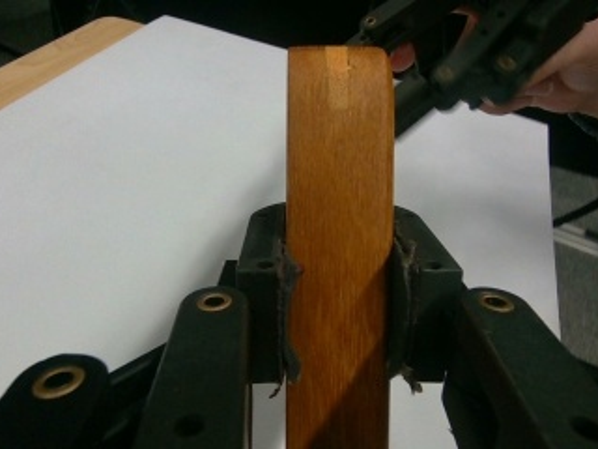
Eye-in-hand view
> Depth to the surface at 255,131, please. No need to be exact.
Maybe 39 cm.
> Say how far the orange-brown rail at 341,141 is from the surface at 124,335. No need to be exact.
It's about 21 cm.
> depth from camera for the surface at 124,335
No need to be exact.
Approximately 24 cm.
